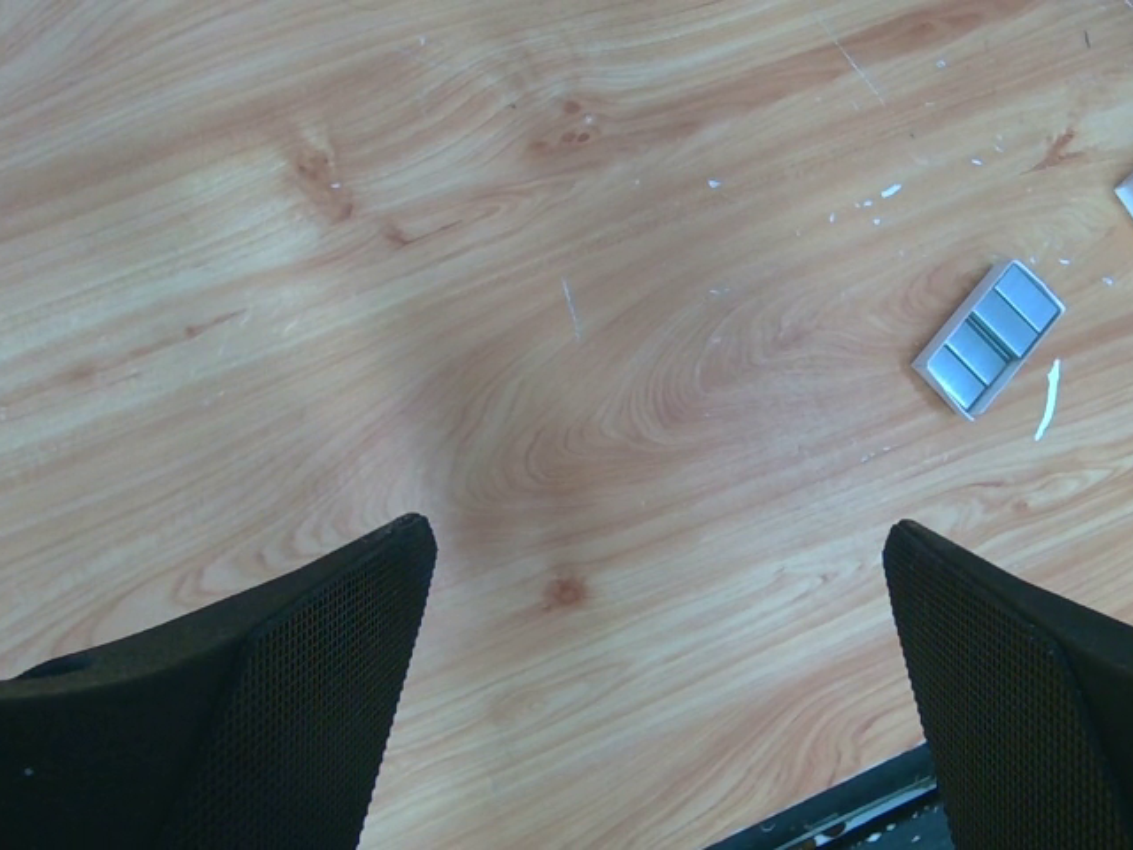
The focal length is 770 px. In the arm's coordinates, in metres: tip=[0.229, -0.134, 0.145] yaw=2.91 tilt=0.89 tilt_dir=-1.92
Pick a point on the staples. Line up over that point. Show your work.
Staples: at (988, 335)
Going straight down, the gripper lands at: (606, 483)
Error right in the image ≈ 0.145 m
Error up in the image ≈ 0.059 m
Image right, in the arm's axes = (cos(yaw), sin(yaw)) = (cos(2.91), sin(2.91)) = (-0.973, 0.230)
Image up, in the arm's axes = (-sin(yaw), cos(yaw)) = (-0.230, -0.973)
Move = error right × image right + error up × image up = 0.145 × (-0.973, 0.230) + 0.059 × (-0.230, -0.973) = (-0.155, -0.024) m
New position = tip + move = (0.229, -0.134) + (-0.155, -0.024) = (0.074, -0.158) m
Length of the move = √((-0.155)² + (-0.024)²) = 0.157 m
Lined up before moving (within 0.02 m)? 0.157 ≥ 0.02, so no
